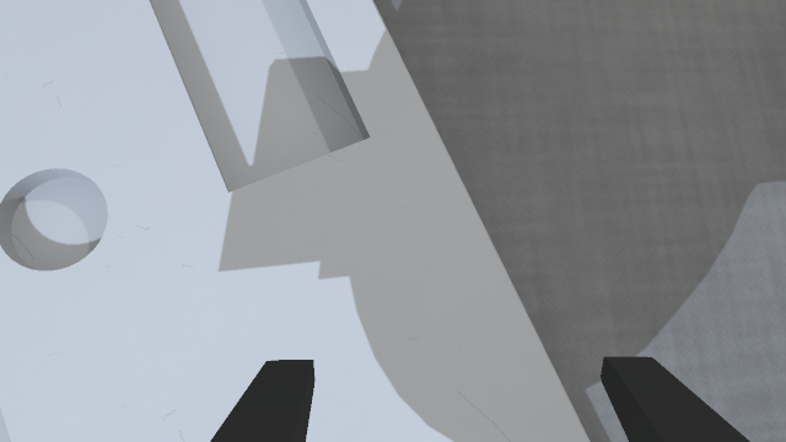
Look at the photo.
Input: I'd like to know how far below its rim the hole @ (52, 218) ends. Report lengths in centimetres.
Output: about 0.5 cm
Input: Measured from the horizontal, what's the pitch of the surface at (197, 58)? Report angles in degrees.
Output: about 0°
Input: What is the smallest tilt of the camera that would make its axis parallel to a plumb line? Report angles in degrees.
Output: about 15°
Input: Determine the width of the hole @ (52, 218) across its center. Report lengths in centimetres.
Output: about 1.9 cm
